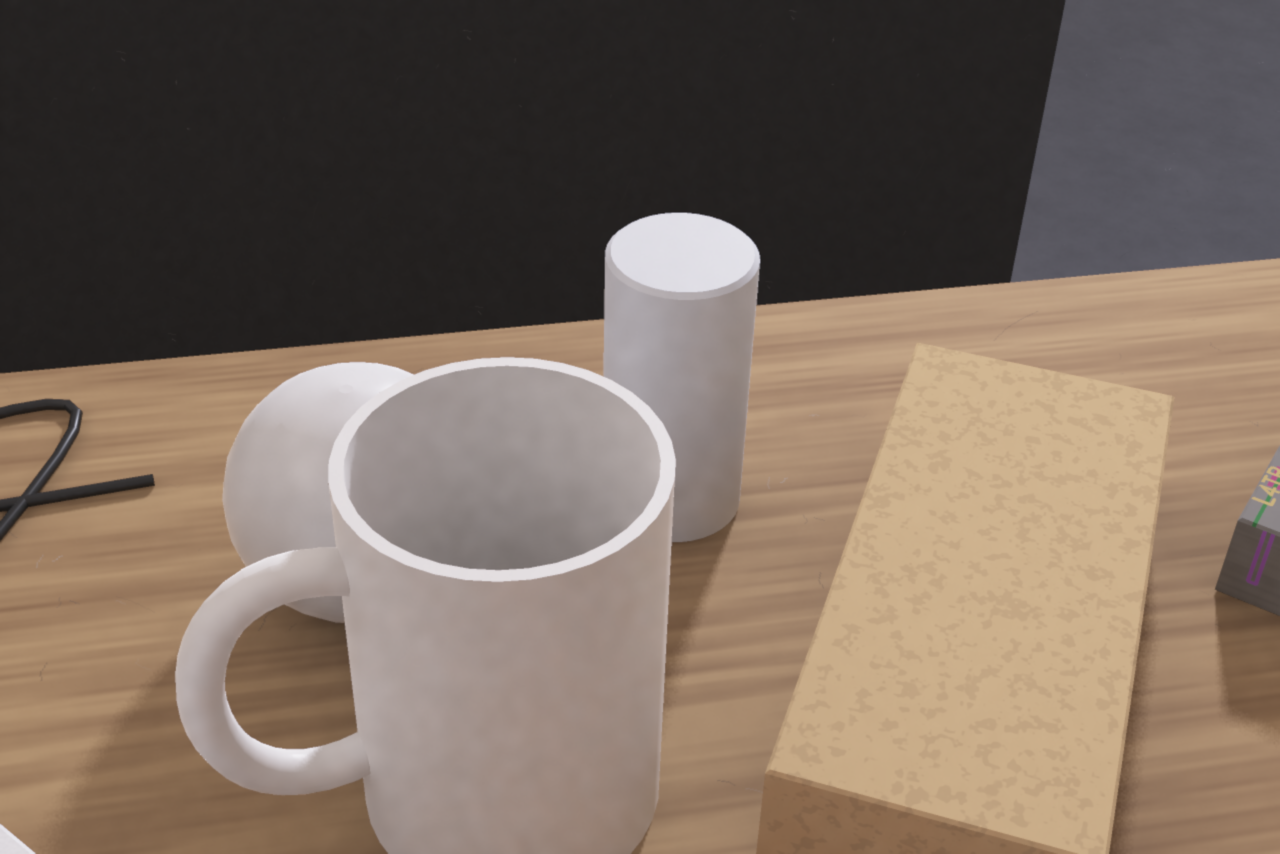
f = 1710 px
Which is at less depth: the mug located at 477,655 or the cylinder located at 687,350?
the mug
How much more depth does the point at 893,8 have than the point at 318,770?
52.0 cm
Camera distance of the point at 573,575?
32.2 cm
Could you check if the point at 239,141 is closer to the camera than 200 cm? Reply YES or NO.
YES
